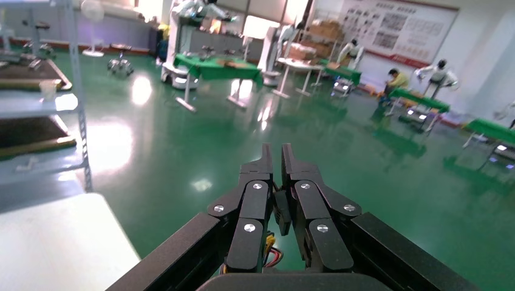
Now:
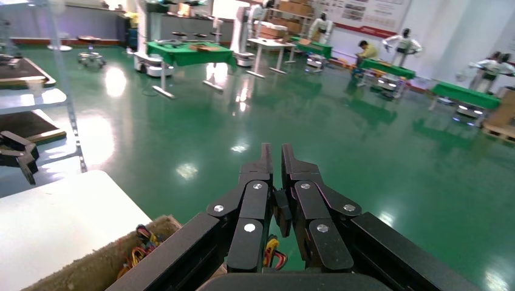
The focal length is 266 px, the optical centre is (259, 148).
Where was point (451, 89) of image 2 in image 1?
[488, 127]
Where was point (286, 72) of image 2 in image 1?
[312, 94]
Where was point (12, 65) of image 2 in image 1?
[33, 66]
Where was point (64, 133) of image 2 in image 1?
[73, 142]
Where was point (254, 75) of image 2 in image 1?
[278, 95]
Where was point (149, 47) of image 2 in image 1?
[176, 59]
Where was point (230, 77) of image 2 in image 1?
[254, 95]
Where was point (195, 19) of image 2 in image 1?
[226, 36]
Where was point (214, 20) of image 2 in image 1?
[244, 38]
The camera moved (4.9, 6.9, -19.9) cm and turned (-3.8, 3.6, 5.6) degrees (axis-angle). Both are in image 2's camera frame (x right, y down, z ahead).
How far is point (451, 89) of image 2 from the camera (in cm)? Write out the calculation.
Match in image 1: (488, 127)
Lens distortion: small
Without the rotation = (488, 127) rotated by (3.8, -3.6, -5.6) degrees = (459, 90)
Shift in x = 459 − 451 = 8 px, too small to triangulate
Depth ≈ 569.1 cm
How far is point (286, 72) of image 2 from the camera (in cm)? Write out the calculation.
Match in image 1: (312, 94)
Lens distortion: small
Without the rotation = (312, 94) rotated by (3.8, -3.6, -5.6) degrees = (289, 72)
Shift in x = 289 − 286 = 3 px, too small to triangulate
Depth ≈ 642.5 cm
